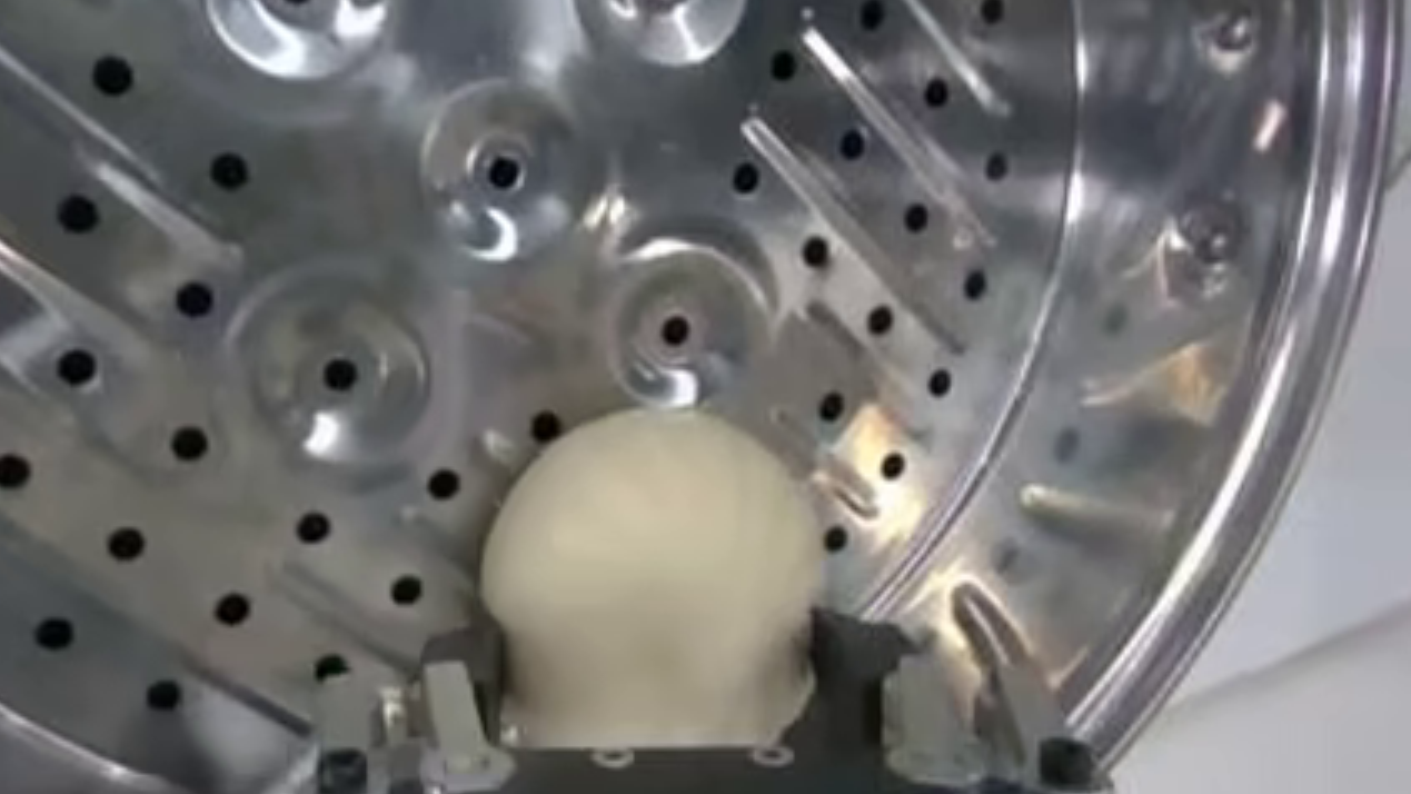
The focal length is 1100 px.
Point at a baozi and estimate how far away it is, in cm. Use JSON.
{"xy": [652, 572], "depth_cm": 22.9}
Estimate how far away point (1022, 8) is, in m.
0.25
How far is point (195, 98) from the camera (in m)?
0.20
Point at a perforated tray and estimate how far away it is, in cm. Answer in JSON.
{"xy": [371, 198], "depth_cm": 21.1}
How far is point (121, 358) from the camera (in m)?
0.20
